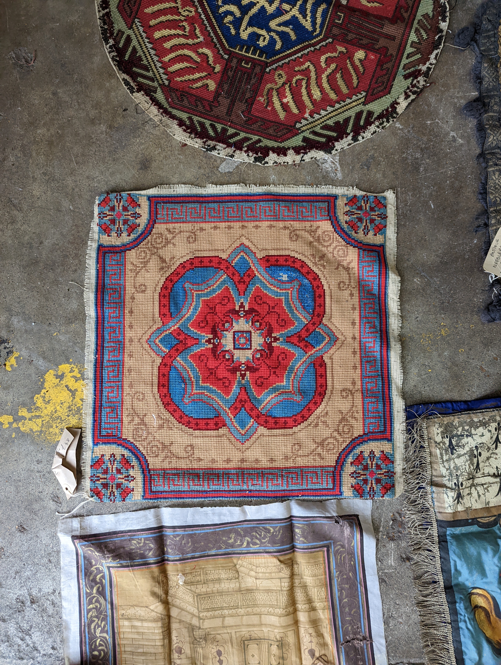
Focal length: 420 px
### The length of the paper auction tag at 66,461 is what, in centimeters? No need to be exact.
10cm

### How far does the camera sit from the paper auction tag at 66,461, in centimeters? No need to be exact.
60cm

